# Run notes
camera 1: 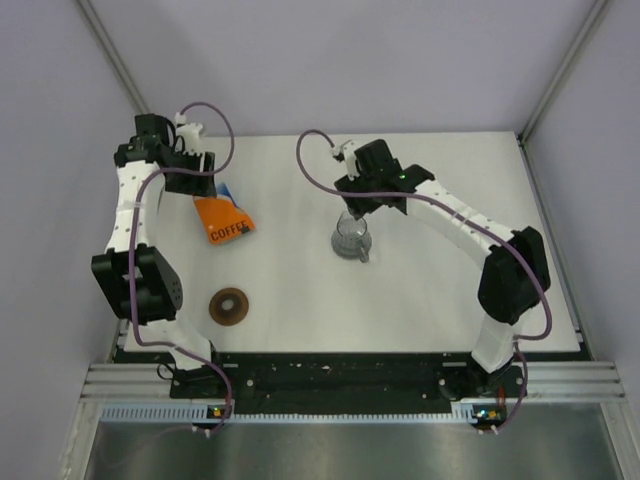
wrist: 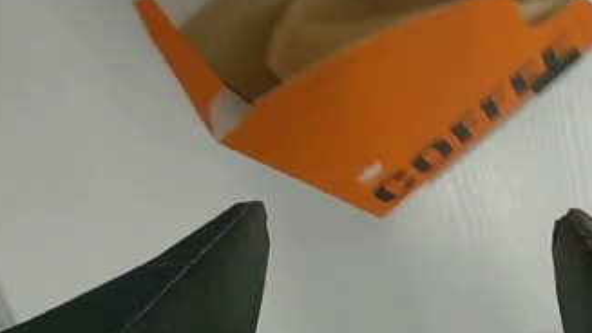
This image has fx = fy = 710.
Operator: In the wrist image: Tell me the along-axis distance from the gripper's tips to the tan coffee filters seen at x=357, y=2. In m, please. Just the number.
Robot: 0.111
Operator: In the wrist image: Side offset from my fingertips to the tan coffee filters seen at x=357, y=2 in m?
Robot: left: 0.017
